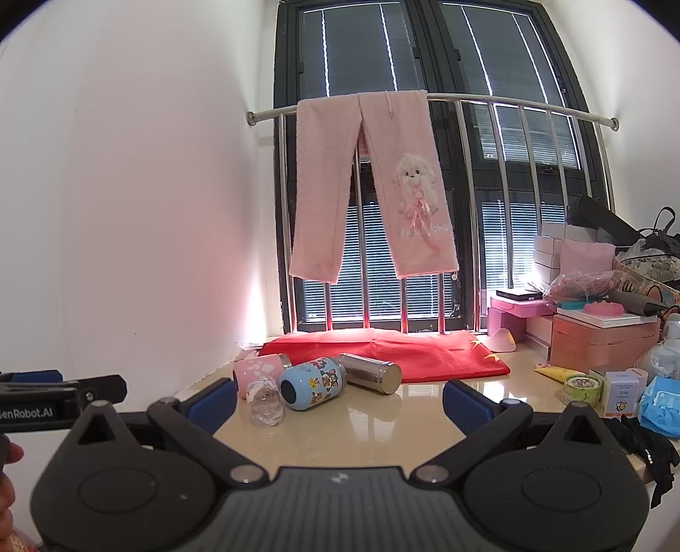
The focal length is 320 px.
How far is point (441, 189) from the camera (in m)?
0.91
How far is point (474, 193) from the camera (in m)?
0.96
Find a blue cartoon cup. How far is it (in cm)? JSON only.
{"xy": [313, 382], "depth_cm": 54.7}
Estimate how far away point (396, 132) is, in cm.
92.4
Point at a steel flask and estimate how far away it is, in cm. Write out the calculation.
Position in the image: (372, 373)
Edge pixels: (363, 387), (370, 358)
Size in pixels = √((370 - 363)² + (387 - 358)²) = 30 px
Real size ≈ 6.1 cm
Depth = focal length · real size / size in pixels = 320 · 6.1 / 30 = 65.1 cm
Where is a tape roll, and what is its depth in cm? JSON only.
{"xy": [582, 389], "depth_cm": 41.5}
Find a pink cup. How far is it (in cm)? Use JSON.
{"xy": [257, 372], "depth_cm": 60.7}
